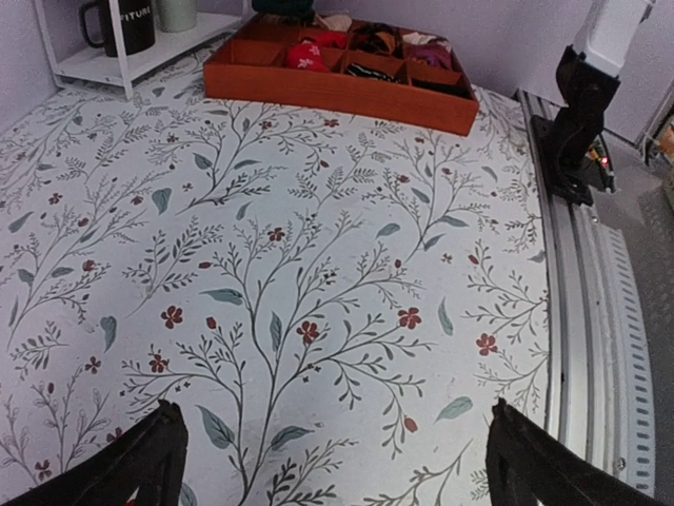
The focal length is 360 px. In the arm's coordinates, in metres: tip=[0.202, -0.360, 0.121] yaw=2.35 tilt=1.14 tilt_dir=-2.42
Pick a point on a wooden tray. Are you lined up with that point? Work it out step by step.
Wooden tray: at (246, 71)
Where the gripper would land, going straight down: (310, 463)
Error right in the image ≈ -0.096 m
Error up in the image ≈ 0.379 m
Image right, in the arm's axes = (cos(yaw), sin(yaw)) = (cos(2.35), sin(2.35)) = (-0.703, 0.711)
Image up, in the arm's axes = (-sin(yaw), cos(yaw)) = (-0.711, -0.703)
Move = error right · image right + error up · image up = -0.096 · (-0.703, 0.711) + 0.379 · (-0.711, -0.703) = (-0.202, -0.335) m
New position = tip + move = (0.202, -0.360) + (-0.202, -0.335) = (0.000, -0.695) m
Length of the move = √((-0.202)² + (-0.335)²) = 0.391 m
Lined up (within 0.02 m)? 0.391 ≥ 0.02, so no
